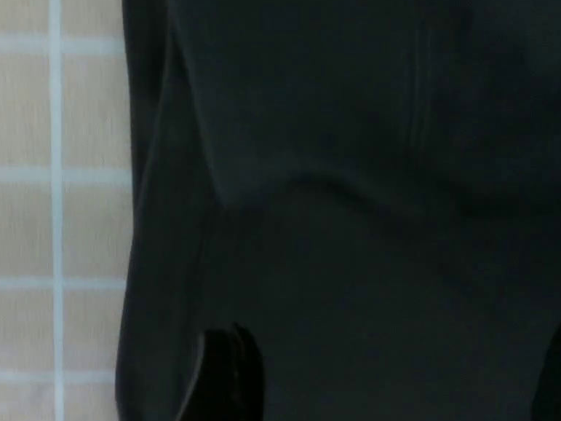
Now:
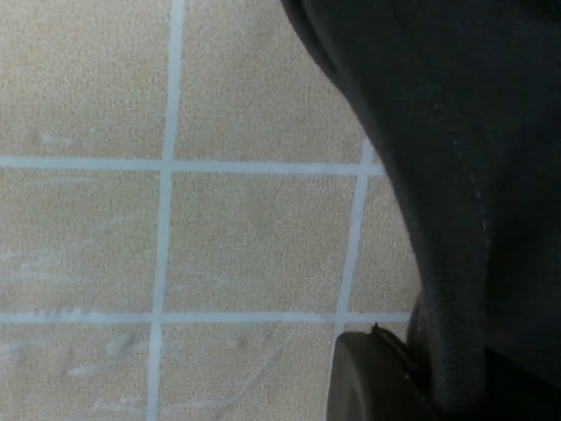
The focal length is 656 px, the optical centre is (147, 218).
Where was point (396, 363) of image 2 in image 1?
on the gripper
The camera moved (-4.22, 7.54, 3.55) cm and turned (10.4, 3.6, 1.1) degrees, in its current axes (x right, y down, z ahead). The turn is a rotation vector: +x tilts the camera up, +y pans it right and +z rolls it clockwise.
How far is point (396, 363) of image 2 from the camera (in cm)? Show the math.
Match in image 1: it moves with the camera, so can't triangulate
Depth by eye ≈ 10.1 cm
